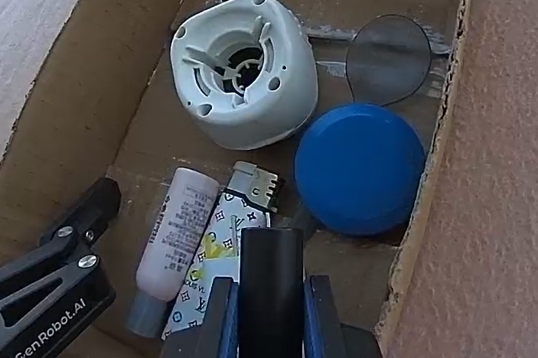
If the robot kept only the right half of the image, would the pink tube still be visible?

no

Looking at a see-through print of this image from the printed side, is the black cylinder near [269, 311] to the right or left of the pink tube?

right

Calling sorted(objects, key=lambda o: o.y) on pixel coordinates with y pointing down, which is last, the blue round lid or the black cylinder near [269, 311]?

the black cylinder

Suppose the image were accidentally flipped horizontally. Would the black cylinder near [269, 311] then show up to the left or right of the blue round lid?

right

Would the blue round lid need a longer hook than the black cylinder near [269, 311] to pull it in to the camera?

yes

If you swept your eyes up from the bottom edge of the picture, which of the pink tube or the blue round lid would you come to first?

the pink tube

